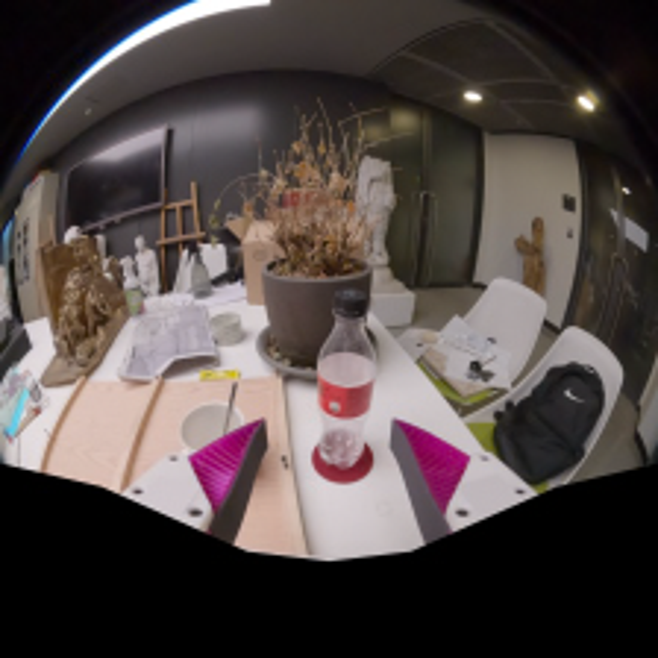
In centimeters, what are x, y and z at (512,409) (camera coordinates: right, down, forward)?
(61.9, 28.0, 67.3)

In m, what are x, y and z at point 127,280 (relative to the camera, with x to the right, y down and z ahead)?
(-0.690, -0.160, 0.654)

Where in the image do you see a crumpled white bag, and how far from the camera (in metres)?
(171, 339), 0.596 metres

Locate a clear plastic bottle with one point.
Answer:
[348, 389]

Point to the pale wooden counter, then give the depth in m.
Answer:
(295, 500), 0.259 m

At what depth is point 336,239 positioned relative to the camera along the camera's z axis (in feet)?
1.550

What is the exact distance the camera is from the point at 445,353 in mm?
1060

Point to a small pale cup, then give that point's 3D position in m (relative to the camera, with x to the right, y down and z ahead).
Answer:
(204,427), at (-0.177, 0.140, 0.309)

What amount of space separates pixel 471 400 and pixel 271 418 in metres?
0.726

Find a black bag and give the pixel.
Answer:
(547, 421)

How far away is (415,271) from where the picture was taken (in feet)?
10.496

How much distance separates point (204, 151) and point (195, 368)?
7.639ft

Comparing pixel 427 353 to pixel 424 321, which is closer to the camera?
pixel 427 353

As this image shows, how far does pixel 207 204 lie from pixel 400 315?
2.099 metres

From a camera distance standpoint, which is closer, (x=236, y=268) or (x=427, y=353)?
(x=427, y=353)

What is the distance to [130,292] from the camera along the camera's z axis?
2.189ft

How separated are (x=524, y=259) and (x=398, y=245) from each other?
1.712 metres

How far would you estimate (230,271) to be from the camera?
1564mm

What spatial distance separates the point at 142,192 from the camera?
1657 millimetres

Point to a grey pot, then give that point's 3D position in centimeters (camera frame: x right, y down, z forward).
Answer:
[312, 306], at (-3.1, -3.5, 43.9)

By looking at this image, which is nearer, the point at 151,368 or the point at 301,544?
the point at 301,544

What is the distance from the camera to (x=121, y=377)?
1.394 ft

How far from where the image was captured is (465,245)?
322.7cm
